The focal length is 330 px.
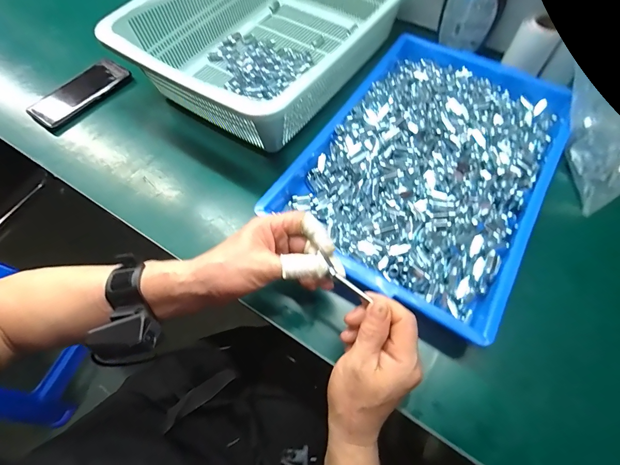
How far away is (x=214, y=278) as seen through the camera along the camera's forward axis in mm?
304

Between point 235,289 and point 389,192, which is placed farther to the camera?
point 389,192

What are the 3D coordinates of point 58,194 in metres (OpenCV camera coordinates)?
(-1.055, -0.159, 1.379)

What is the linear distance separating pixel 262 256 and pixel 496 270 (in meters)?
0.258

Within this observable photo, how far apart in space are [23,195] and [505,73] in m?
1.690

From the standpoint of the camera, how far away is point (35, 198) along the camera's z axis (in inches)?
53.31

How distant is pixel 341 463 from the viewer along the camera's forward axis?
0.939 ft

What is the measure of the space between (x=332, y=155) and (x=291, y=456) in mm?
352

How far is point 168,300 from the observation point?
31.7 centimetres

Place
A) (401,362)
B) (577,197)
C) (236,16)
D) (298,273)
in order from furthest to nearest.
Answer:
(236,16) > (577,197) > (298,273) > (401,362)

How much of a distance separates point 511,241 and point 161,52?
0.584 m

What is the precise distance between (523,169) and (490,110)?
0.331 ft

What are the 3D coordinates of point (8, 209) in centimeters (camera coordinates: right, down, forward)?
(-120.0, -9.2, 131.1)

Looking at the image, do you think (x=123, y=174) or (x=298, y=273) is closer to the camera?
(x=298, y=273)

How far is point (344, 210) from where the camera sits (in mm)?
432

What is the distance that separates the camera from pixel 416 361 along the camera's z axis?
0.280 metres

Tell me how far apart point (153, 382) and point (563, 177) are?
2.218 ft

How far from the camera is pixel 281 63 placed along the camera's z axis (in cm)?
57.7

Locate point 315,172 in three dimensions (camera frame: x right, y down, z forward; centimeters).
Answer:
(0.8, -8.4, 45.8)

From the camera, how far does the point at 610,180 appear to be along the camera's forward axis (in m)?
0.449

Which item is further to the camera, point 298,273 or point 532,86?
point 532,86

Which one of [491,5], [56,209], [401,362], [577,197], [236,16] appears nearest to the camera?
[401,362]

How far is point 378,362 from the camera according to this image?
287mm
